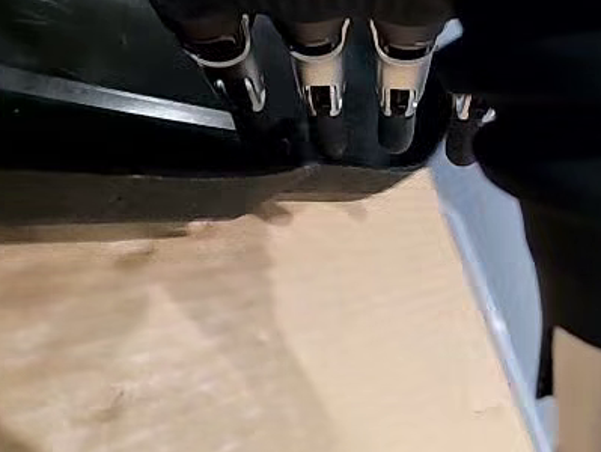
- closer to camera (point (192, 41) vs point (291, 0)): point (291, 0)
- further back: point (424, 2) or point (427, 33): point (427, 33)
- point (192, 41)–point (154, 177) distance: 0.031 metres
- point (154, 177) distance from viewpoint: 0.114 metres
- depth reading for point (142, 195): 0.115 metres
